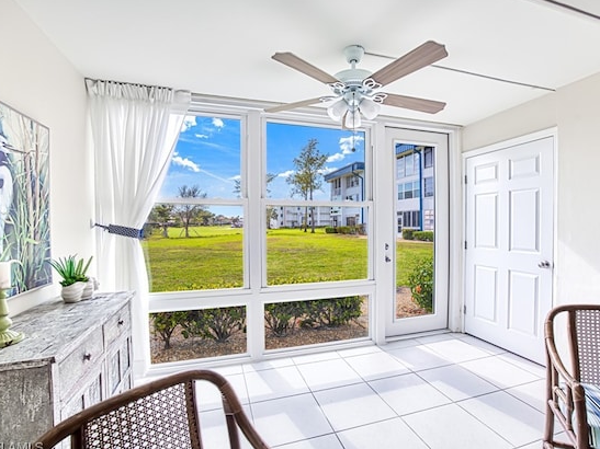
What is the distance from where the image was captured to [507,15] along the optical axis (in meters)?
1.63

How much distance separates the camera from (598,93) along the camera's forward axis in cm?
223

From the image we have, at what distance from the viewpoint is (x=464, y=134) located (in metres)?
3.50

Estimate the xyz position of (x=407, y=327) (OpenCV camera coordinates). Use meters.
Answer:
(1.21, 1.16, 3.52)

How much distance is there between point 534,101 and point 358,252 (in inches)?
83.2

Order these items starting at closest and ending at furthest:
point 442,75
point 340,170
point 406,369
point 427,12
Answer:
point 427,12
point 442,75
point 406,369
point 340,170

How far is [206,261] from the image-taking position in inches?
117

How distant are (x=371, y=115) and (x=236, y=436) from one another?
185 centimetres

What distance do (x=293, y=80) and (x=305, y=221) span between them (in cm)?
130

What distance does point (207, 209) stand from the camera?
9.68 feet

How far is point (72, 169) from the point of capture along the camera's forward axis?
2273 mm

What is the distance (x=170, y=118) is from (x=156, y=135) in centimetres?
19

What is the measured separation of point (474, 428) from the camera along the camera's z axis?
1929 millimetres

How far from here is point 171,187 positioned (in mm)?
2865

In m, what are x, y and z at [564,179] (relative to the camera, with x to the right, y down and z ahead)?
(2.14, -0.37, 2.48)

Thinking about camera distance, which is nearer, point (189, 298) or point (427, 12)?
point (427, 12)

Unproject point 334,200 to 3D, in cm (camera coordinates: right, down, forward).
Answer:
(35, -24, 324)

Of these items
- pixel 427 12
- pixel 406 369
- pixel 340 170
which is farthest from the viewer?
pixel 340 170

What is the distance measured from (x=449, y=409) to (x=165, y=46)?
301cm

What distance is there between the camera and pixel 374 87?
1.93 metres

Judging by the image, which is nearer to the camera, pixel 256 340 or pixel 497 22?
pixel 497 22

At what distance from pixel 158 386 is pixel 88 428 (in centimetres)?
19

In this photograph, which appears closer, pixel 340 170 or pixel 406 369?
pixel 406 369
